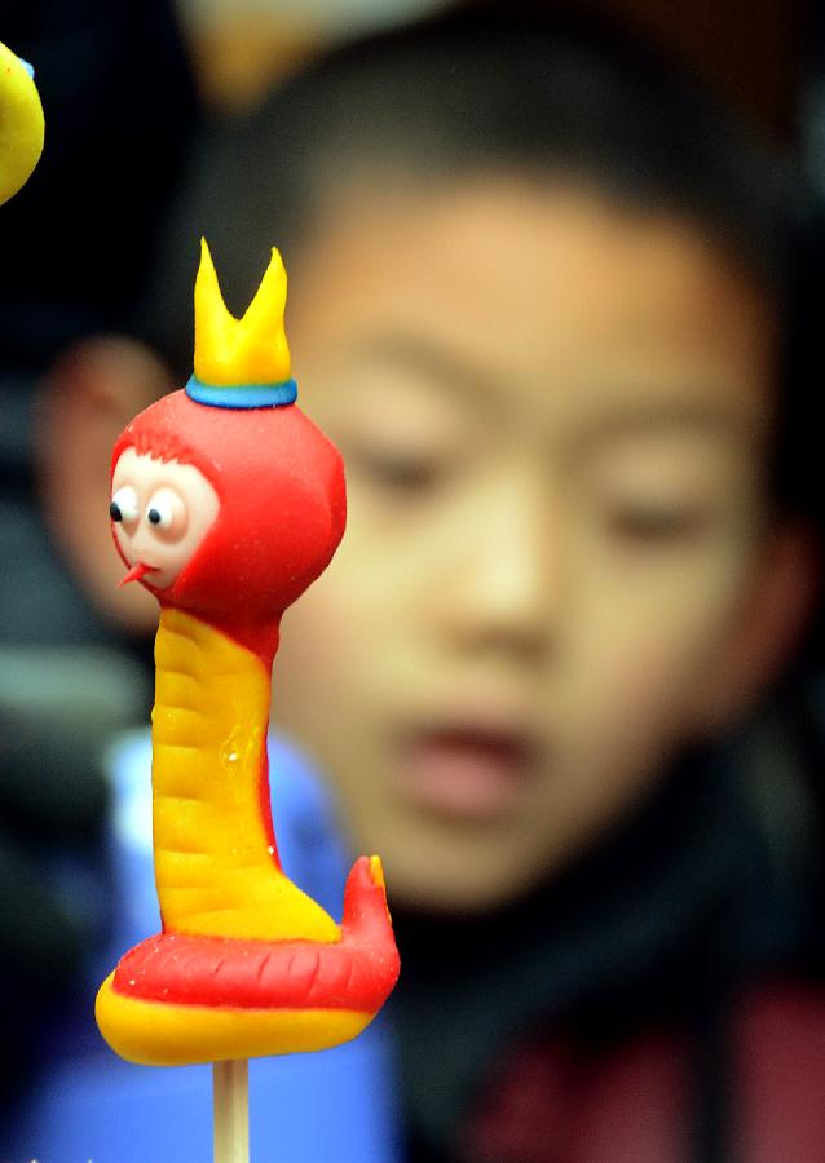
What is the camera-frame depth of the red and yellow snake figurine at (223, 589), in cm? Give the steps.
Edge pixels: (275, 252), (259, 1054)
Physical span parallel to the image plane ≈ 9.5 cm
Span in pixels = √((275 − 259)² + (1054 − 252)²) = 802 px
Focal length ≈ 6410 px
Distance = focal length × physical span / span in pixels = 6410 × 9.5 / 802 = 75.9 cm
